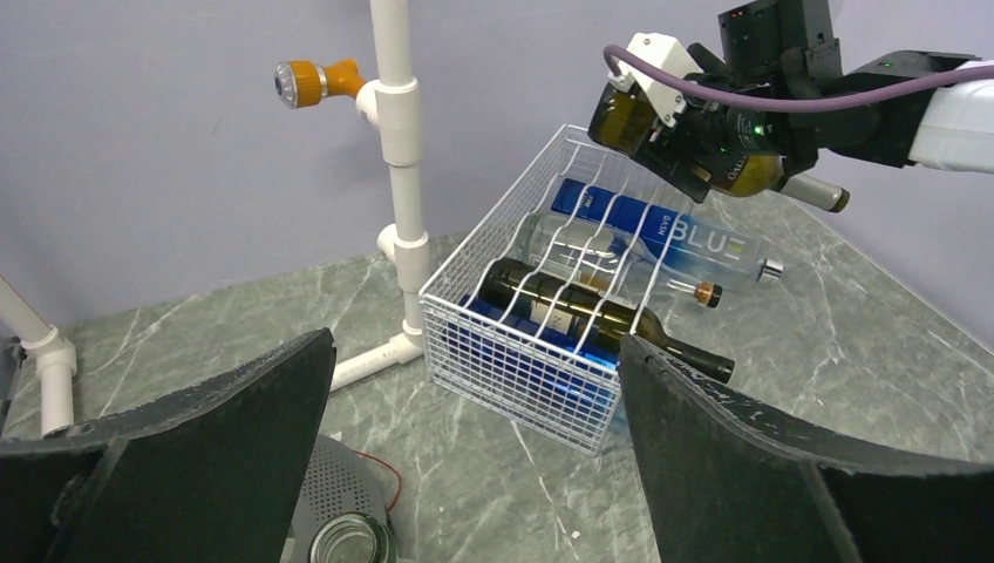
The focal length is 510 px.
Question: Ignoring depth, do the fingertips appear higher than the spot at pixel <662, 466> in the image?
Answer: Yep.

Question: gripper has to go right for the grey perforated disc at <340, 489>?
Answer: Nope

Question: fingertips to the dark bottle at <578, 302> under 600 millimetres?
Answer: Yep

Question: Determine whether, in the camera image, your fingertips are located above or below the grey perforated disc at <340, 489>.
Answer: In the camera image, the fingertips are above the grey perforated disc at <340, 489>.

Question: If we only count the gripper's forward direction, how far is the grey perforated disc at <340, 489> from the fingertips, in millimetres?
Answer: Still 52 millimetres.

